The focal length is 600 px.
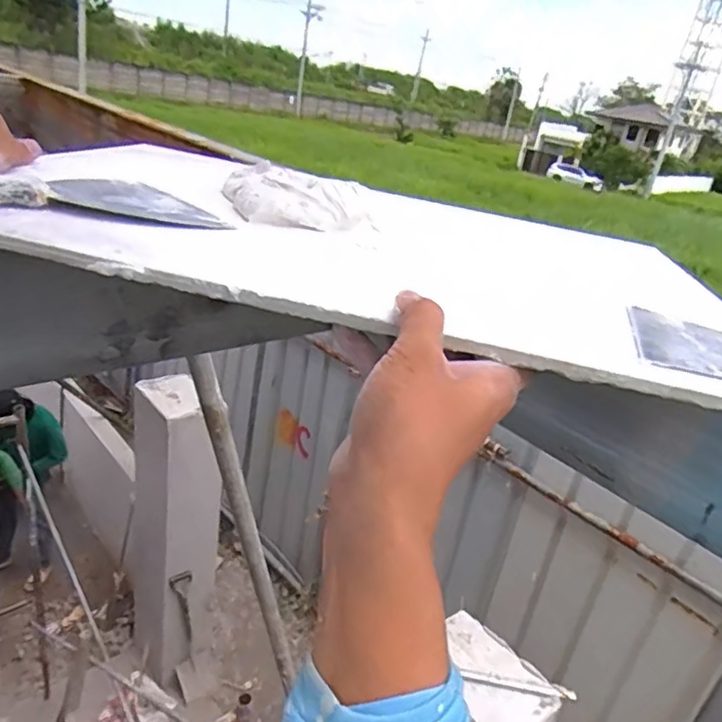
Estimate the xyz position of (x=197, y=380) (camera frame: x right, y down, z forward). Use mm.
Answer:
(-347, 42, 1268)

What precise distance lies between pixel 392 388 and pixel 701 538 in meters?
0.325

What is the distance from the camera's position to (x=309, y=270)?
48.8cm

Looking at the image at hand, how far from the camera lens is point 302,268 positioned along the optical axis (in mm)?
485

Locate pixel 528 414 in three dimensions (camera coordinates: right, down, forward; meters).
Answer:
(0.146, 0.047, 0.521)

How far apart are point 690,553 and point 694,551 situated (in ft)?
0.075

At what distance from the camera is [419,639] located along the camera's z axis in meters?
0.246

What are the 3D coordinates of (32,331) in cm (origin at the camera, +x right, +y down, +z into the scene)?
(-26.3, -2.4, 47.9)

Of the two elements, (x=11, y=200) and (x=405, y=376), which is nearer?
(x=405, y=376)

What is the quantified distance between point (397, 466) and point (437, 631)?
0.069 meters

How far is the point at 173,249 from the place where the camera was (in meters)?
0.413

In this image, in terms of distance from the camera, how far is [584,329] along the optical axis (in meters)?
0.627

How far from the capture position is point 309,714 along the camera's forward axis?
9.92 inches

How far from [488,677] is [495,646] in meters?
0.143

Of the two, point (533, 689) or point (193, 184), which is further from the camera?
point (533, 689)

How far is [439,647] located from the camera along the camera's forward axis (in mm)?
248

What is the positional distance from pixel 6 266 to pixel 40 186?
0.070m

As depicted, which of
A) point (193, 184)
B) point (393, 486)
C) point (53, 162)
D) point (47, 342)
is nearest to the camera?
point (393, 486)

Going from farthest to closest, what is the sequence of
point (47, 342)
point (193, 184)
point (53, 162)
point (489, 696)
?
point (489, 696), point (193, 184), point (53, 162), point (47, 342)

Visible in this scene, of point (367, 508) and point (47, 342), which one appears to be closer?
point (367, 508)

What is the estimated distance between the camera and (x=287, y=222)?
1.480 ft

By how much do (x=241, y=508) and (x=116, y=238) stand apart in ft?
3.855

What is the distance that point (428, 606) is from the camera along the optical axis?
9.80 inches
